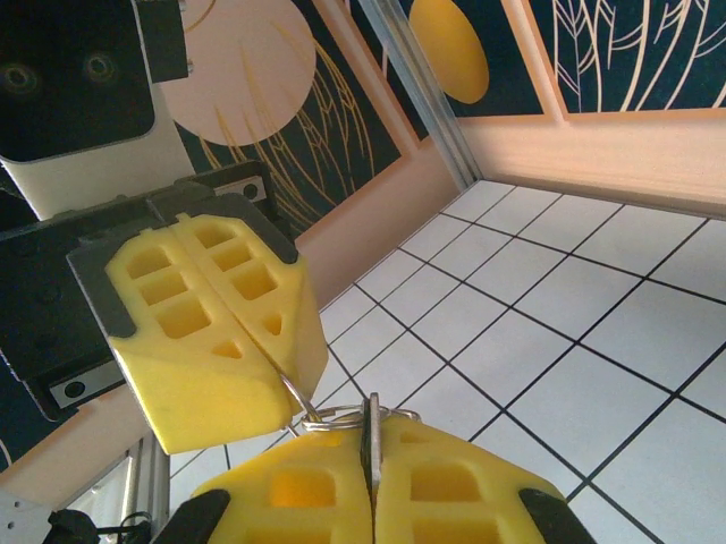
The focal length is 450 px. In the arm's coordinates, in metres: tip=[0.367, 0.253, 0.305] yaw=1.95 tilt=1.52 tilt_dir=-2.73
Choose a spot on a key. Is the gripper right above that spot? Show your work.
Key: at (372, 450)
Where the gripper would land: below the image
Offset right in the image: about 0.007 m
Offset up in the image: about -0.014 m (measured in the arm's xy plane; from this camera angle, the point appears above the landing spot)
Image right, in the arm's axes = (cos(yaw), sin(yaw)) = (cos(1.95), sin(1.95)) = (-0.370, 0.929)
Image up, in the arm's axes = (-sin(yaw), cos(yaw)) = (-0.929, -0.370)
Move = offset right * image right + offset up * image up = 0.007 * (-0.370, 0.929) + (-0.014) * (-0.929, -0.370) = (0.010, 0.012) m
Goal = tip + move = (0.367, 0.253) + (0.010, 0.012) = (0.377, 0.265) m
Distance to move = sqrt(0.010^2 + 0.012^2) = 0.016 m
Lined up (within 0.02 m)? 0.016 < 0.02, so yes
